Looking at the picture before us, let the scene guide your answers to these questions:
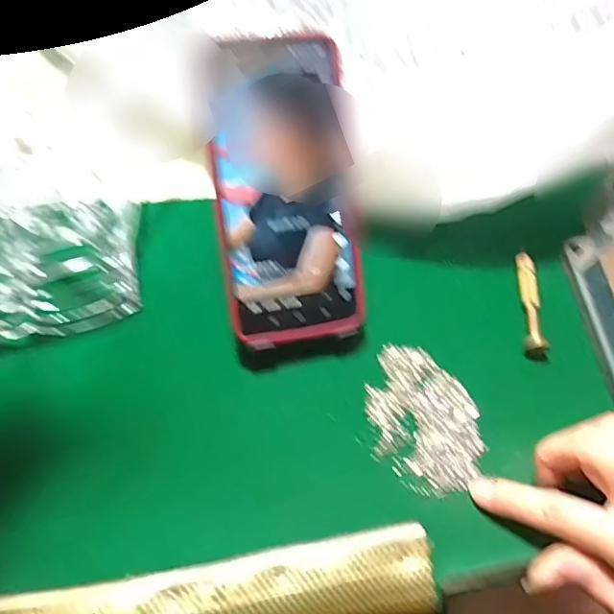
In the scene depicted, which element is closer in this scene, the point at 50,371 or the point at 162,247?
the point at 50,371

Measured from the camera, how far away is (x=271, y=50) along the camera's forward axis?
296mm

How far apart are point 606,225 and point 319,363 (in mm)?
222

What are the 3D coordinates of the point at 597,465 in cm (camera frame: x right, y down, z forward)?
(13.9, 7.6, 25.7)

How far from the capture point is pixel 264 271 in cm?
31.3

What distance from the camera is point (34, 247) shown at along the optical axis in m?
0.333

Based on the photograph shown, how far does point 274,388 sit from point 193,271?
0.323 feet

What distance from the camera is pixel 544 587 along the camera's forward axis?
257mm

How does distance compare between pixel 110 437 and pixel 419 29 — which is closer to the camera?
pixel 110 437

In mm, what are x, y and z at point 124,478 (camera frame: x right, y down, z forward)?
(-102, 96, 300)

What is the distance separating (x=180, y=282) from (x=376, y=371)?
0.141 m

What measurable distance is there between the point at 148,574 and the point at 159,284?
17.3 centimetres

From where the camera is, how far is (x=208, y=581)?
0.873 ft

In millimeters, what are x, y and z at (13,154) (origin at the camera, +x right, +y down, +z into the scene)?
(-204, -106, 372)

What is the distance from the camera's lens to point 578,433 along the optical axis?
0.270m

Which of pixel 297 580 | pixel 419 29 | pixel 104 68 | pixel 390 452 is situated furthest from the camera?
pixel 419 29

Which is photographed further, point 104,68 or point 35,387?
point 104,68

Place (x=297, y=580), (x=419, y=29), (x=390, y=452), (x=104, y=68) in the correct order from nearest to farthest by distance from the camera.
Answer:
1. (x=297, y=580)
2. (x=390, y=452)
3. (x=104, y=68)
4. (x=419, y=29)

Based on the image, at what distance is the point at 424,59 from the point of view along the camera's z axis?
0.506 meters

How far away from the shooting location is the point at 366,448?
30.6cm

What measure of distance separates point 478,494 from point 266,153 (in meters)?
0.221

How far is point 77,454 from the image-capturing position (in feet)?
0.988

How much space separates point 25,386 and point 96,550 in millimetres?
104
